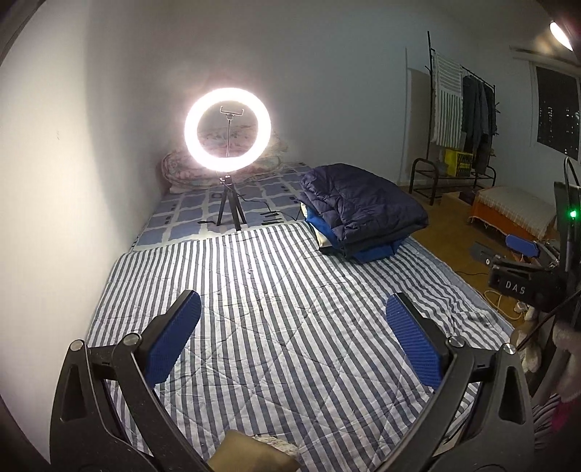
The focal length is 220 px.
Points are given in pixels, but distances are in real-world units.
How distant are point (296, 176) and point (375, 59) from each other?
1293mm

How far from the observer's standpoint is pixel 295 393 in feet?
0.918

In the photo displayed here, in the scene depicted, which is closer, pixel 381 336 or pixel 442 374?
pixel 442 374

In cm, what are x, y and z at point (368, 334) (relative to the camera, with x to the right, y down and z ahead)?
(14.2, 19.1, 37.4)

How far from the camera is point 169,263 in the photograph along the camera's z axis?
1.932ft

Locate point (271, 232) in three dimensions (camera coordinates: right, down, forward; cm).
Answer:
(-7.1, -0.4, 72.3)

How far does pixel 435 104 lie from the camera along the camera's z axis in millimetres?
1438

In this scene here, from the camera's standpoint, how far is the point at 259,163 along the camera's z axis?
1.236m

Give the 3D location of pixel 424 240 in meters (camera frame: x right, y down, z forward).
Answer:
(0.853, 0.044, 1.268)

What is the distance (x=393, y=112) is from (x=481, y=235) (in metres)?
1.308

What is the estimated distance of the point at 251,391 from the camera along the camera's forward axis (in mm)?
281

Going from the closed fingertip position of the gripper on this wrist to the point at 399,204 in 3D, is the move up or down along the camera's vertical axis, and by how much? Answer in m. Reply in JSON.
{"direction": "up", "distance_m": 0.112}

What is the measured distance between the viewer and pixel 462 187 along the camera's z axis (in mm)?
1797

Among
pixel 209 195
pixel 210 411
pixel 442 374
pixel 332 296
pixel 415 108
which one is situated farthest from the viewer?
pixel 415 108

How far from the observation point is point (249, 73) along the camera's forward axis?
3.686ft

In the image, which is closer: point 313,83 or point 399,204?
point 399,204

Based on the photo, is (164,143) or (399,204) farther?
(164,143)

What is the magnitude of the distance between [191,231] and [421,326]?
2.658 feet

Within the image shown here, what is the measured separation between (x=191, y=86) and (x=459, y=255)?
1.950 m

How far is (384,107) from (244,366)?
2.043 m

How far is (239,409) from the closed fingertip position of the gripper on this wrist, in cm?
27.5

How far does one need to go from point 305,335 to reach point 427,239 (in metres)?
1.249

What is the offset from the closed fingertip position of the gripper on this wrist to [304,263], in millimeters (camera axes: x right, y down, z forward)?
(29, 44, 446)

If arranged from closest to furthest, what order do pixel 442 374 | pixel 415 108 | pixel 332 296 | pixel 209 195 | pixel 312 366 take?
pixel 442 374
pixel 312 366
pixel 332 296
pixel 209 195
pixel 415 108

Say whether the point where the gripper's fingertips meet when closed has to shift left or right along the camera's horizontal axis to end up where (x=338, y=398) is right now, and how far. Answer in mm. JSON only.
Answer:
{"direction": "right", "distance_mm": 70}

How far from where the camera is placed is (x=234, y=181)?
123.4cm

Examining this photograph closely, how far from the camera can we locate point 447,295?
16.80 inches
